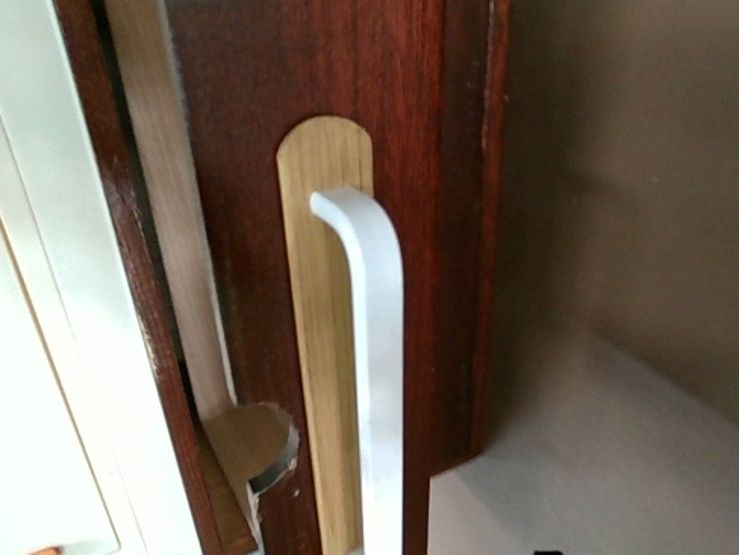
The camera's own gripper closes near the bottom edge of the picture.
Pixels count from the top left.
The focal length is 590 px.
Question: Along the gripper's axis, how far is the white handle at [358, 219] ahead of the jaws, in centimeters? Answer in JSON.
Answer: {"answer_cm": 1.6}

